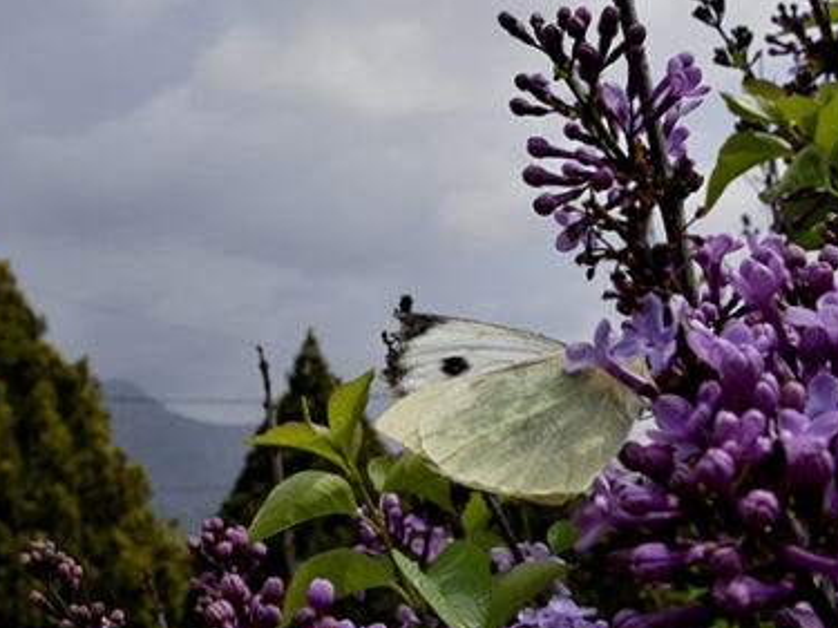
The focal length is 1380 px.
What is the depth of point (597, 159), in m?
0.217
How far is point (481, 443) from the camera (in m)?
0.199
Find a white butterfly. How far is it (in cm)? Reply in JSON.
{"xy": [501, 407], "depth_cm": 20.1}
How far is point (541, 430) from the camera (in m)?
0.200
